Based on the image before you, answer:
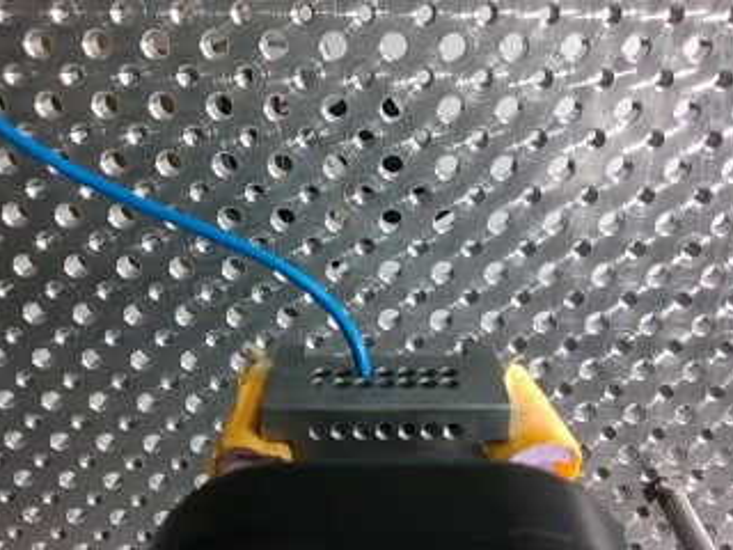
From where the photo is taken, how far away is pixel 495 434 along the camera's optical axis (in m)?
0.116

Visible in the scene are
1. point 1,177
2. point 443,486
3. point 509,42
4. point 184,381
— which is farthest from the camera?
point 184,381

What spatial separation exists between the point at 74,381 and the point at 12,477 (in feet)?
0.193

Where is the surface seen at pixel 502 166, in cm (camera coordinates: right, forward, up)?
(4.9, 24.7, 3.9)

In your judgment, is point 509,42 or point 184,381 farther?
point 184,381

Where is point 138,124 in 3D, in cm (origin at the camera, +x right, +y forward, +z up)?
(-8.0, 24.6, 5.3)

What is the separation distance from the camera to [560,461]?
0.396 ft

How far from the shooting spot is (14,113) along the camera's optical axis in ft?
0.811

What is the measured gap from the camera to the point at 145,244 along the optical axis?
264 mm

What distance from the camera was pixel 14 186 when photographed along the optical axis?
0.257 m

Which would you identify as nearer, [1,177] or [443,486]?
[443,486]

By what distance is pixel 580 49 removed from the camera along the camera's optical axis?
9.09 inches

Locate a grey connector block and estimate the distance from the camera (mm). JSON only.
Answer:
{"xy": [388, 415], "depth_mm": 114}

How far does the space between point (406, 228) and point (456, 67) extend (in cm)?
5.9

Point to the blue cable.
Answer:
(150, 209)

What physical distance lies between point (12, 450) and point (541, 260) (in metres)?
0.237

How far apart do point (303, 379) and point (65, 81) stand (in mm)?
174

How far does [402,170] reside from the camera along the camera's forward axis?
0.248 meters

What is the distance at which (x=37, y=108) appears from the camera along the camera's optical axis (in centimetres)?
24.6
